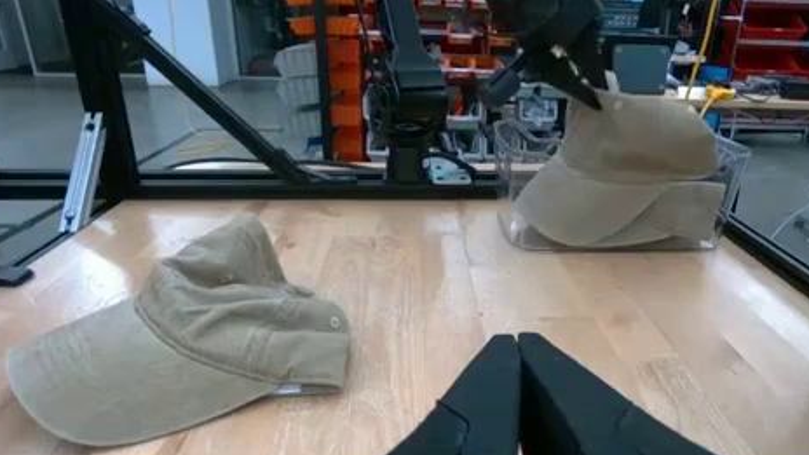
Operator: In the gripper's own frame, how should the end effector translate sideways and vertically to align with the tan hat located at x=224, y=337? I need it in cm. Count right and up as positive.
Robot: [-15.6, -11.1]
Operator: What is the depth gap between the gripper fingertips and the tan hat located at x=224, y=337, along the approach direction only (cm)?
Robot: 21.3
